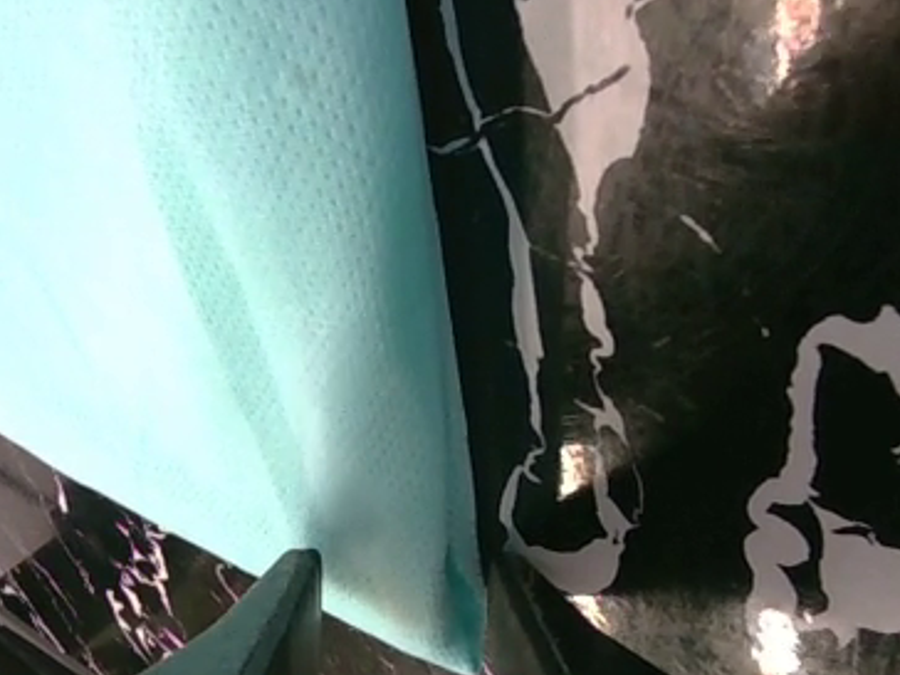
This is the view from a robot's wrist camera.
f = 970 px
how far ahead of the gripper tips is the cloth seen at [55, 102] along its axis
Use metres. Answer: Approximately 0.027 metres.
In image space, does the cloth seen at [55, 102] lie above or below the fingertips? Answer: Above.
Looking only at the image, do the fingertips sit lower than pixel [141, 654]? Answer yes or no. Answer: No.
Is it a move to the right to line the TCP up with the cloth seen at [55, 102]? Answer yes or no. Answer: No.
